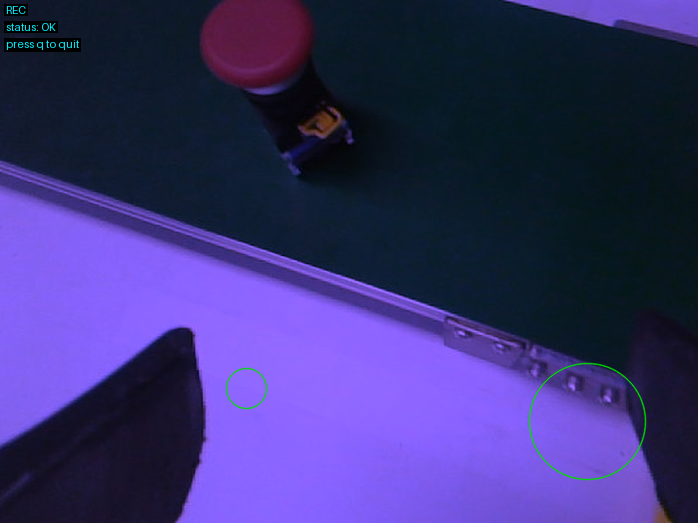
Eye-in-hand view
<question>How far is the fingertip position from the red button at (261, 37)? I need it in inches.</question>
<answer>5.6 inches.</answer>
